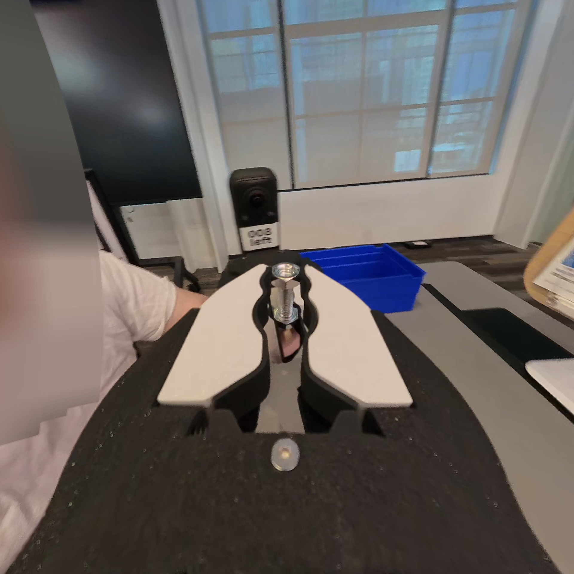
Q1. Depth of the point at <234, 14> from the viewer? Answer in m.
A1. Roughly 2.14 m

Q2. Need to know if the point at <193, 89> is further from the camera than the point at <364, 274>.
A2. Yes

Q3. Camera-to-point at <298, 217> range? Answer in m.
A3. Roughly 2.91 m

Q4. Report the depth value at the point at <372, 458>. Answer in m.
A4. Roughly 0.05 m

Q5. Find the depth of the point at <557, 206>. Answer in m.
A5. Roughly 2.60 m

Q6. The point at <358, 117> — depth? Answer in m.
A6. Roughly 2.52 m

